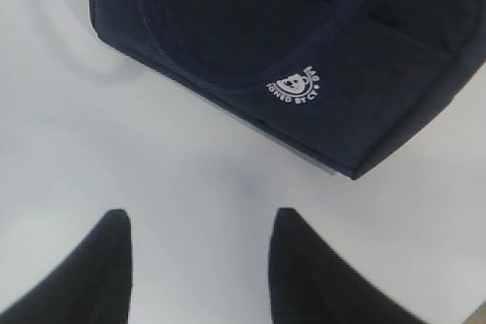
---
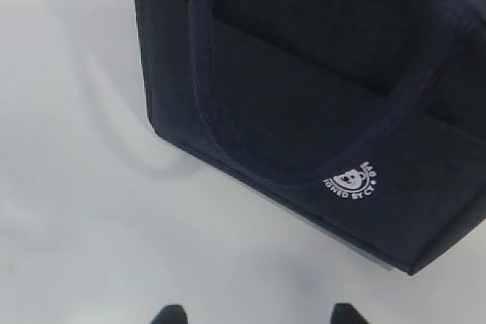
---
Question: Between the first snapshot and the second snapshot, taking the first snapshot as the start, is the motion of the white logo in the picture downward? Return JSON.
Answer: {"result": "yes"}

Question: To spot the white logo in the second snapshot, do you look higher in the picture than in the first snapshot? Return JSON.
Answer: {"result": "no"}

